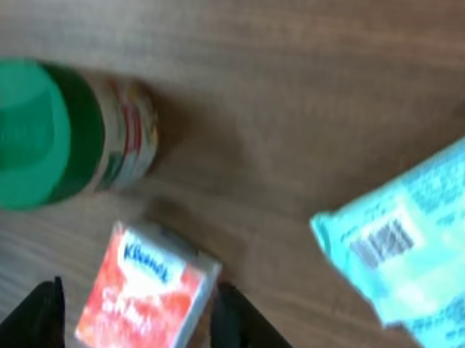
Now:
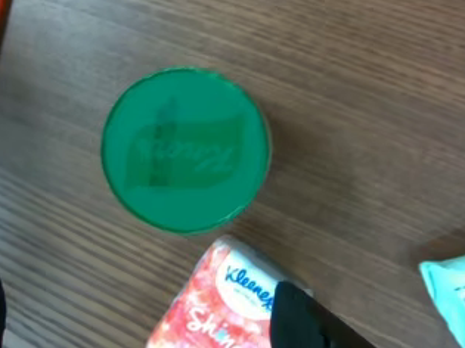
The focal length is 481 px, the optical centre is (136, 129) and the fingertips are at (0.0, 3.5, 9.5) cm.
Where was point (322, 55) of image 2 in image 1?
[193, 26]
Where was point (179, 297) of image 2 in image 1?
[96, 281]
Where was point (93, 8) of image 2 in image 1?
[6, 29]
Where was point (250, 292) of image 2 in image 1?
[147, 267]
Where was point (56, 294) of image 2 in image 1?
[13, 294]
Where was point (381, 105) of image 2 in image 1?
[254, 63]
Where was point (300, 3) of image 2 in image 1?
out of view
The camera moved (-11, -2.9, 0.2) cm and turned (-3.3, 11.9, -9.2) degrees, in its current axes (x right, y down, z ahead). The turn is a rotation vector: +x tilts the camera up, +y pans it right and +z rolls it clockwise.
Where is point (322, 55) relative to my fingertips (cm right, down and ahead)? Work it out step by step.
In image 1: (193, 26)
Lens distortion: small
With the camera's turn undone = (193, 26) rotated by (3.3, -11.9, 9.2) degrees = (111, 0)
Shift in x = 111 - 322 = -211 px
Pixels from centre = 111 - 136 = -25 px
Depth = (focal length × move right - pixels from centre × move ahead) / shift = (481 × (-11) - (-25) × 0.2) / (-211) = (-5291 - (-5)) / (-211) = -5286 / (-211) = 25.1 cm
Right of the camera = (x - centre x) × depth / focal length = (322 - 136) × 25.1 / 481 = 9.7 cm
Down from the camera = (y - centre y) × depth / focal length = (55 - 129) × 25.1 / 481 = -3.9 cm
Offset = (right, down, depth) - fingertips = (9.7, -3.9, 25.1) - (0.0, 3.5, 9.5) = (9.7, -7.4, 15.6) cm
Between the fingers? no
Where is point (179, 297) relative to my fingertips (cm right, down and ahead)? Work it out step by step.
In image 1: (96, 281)
Lens distortion: small
With the camera's turn undone = (96, 281) rotated by (3.3, -11.9, 9.2) degrees = (-29, 240)
Shift in x = -29 - 179 = -208 px
Pixels from centre = -29 - 136 = -165 px
Depth = (focal length × move right - pixels from centre × move ahead) / shift = (481 × (-11) - (-165) × 0.2) / (-208) = (-5291 - (-33)) / (-208) = -5258 / (-208) = 25.3 cm
Right of the camera = (x - centre x) × depth / focal length = (179 - 136) × 25.3 / 481 = 2.3 cm
Down from the camera = (y - centre y) × depth / focal length = (297 - 129) × 25.3 / 481 = 8.8 cm
Offset = (right, down, depth) - fingertips = (2.3, 8.8, 25.3) - (0.0, 3.5, 9.5) = (2.3, 5.3, 15.8) cm
Between the fingers? no
